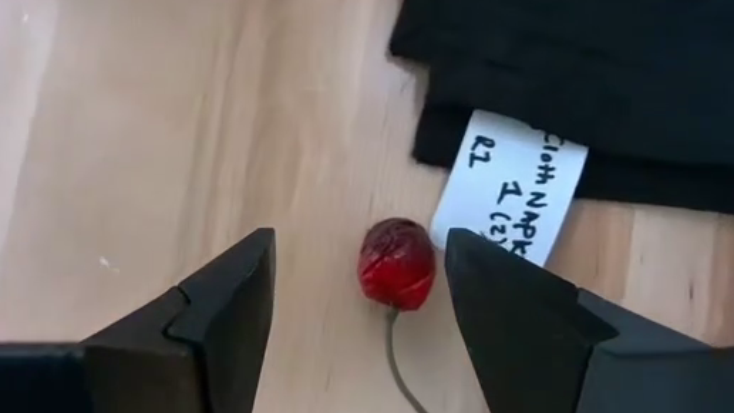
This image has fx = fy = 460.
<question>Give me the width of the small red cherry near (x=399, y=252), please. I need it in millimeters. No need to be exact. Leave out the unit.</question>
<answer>20</answer>
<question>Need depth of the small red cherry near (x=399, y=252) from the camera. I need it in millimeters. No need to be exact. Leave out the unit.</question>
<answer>120</answer>
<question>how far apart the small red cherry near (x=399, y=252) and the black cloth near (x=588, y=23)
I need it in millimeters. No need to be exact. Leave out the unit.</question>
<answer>88</answer>
